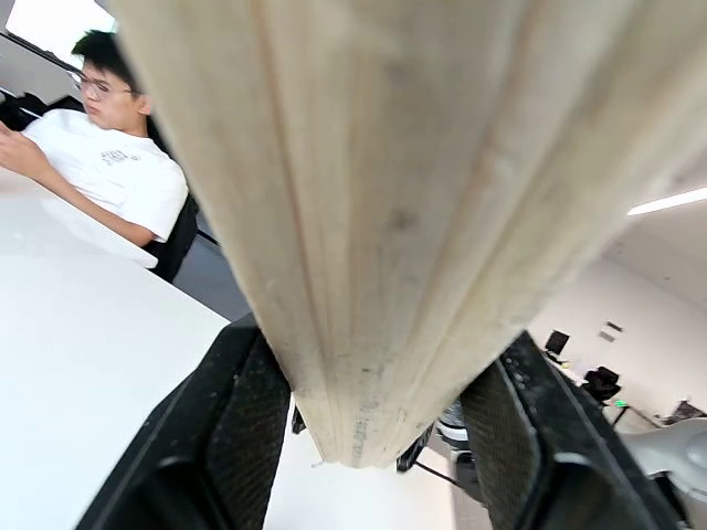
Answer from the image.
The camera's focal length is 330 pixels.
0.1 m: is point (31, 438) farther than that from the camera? yep
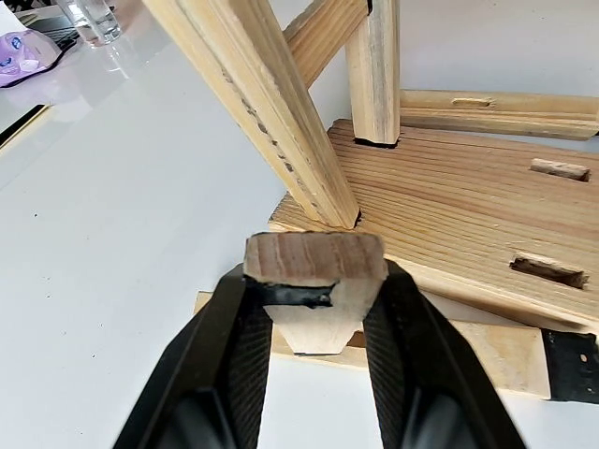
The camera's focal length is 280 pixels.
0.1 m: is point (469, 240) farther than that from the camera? yep
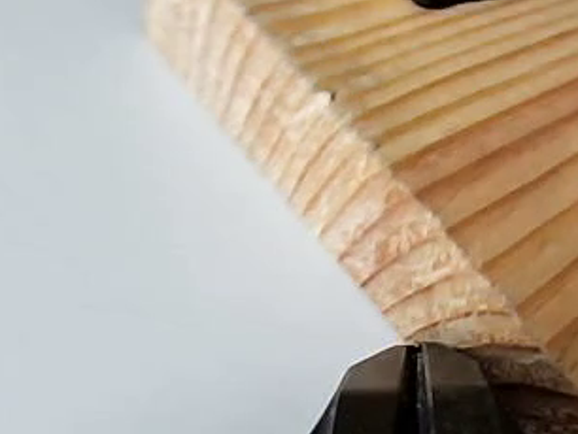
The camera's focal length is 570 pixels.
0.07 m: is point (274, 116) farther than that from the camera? yep
